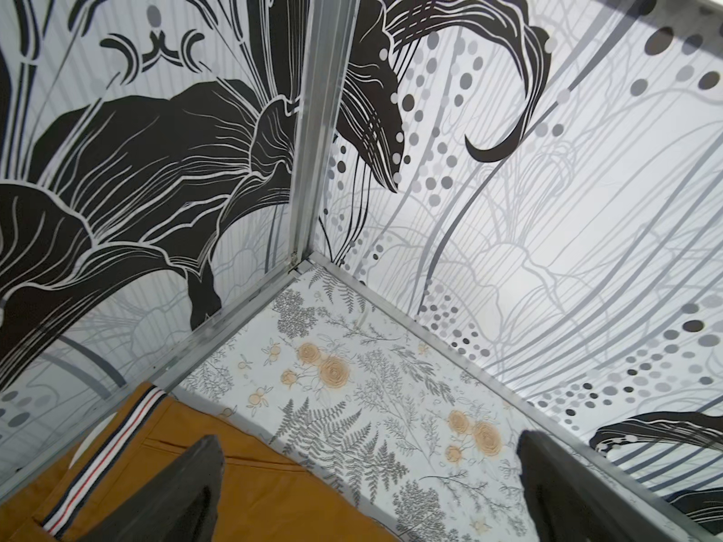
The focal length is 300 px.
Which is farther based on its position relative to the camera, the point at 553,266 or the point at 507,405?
the point at 507,405

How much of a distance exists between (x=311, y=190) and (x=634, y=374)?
478 millimetres

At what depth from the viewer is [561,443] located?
434 millimetres

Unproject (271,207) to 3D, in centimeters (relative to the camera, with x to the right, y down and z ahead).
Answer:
(-11.8, -7.9, 40.2)

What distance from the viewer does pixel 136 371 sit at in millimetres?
359

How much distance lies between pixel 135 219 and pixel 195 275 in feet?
0.351

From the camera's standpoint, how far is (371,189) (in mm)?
469

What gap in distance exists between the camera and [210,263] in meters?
0.371

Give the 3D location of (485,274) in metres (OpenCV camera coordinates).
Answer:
(0.176, 0.005, 0.430)

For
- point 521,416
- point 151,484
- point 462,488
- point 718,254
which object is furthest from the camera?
point 521,416

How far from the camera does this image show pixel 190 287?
36.5 cm

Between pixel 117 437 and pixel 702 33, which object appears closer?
pixel 702 33

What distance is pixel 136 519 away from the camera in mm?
64

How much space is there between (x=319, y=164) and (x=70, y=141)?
0.885 feet

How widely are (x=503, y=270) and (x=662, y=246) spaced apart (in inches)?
6.15

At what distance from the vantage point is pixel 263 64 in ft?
0.926

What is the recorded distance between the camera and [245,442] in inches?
12.88

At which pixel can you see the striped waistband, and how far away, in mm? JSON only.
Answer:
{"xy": [116, 446], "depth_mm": 296}
